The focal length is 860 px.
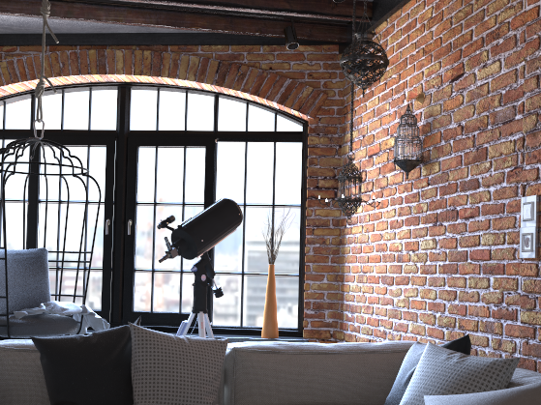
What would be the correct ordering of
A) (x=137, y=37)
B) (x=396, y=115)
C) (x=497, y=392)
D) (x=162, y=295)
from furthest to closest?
(x=162, y=295)
(x=137, y=37)
(x=396, y=115)
(x=497, y=392)

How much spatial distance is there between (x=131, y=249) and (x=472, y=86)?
10.6 ft

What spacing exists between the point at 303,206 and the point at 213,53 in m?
1.30

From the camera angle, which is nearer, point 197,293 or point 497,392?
point 497,392

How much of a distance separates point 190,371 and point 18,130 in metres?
3.80

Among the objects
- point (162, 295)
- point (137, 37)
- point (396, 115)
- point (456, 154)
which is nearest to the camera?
point (456, 154)

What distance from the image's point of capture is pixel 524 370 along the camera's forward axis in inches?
125

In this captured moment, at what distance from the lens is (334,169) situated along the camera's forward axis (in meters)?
6.19

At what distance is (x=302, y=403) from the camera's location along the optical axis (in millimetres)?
3786

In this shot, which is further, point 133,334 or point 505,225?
point 505,225

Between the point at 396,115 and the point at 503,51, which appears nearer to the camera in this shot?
the point at 503,51

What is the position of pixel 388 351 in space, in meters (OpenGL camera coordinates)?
(0.55, -0.69, -3.98)

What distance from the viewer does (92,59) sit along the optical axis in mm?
6374

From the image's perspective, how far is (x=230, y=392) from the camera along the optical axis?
3819 mm

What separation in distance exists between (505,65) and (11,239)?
41.5 meters

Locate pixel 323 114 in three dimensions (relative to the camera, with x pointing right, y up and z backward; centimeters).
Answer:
(38, 63, -623)

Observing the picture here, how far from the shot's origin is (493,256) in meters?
3.87

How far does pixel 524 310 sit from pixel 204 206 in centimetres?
334

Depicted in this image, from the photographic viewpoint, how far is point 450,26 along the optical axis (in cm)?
446

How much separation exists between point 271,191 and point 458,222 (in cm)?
4013

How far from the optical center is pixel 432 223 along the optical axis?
4.56 meters

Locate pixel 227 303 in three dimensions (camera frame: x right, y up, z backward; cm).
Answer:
(-220, -524, -4398)

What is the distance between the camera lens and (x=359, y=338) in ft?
18.4
